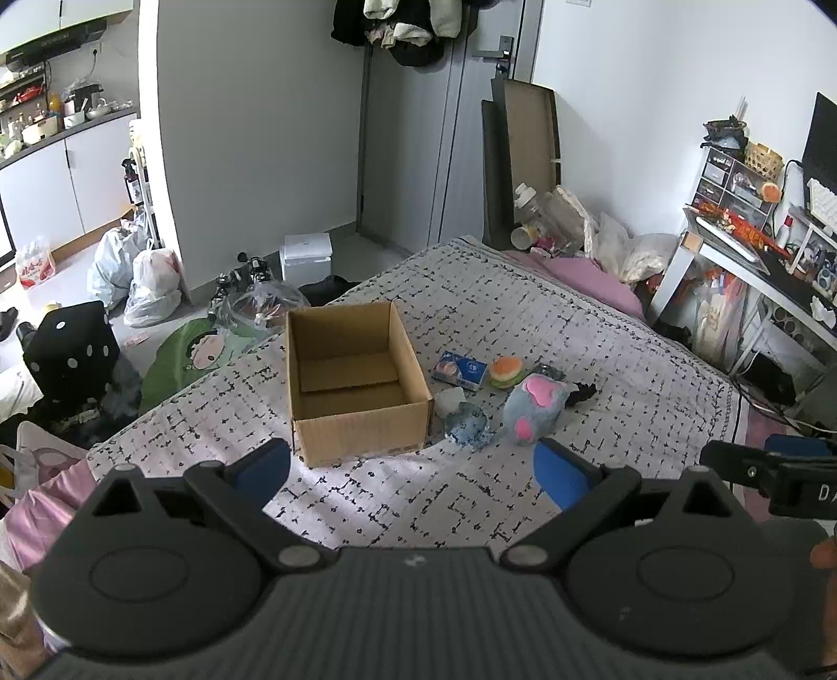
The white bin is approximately 19.4 cm in width.
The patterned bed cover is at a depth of 72.0 cm.
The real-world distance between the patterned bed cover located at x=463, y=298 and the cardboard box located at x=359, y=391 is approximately 29.2 cm.
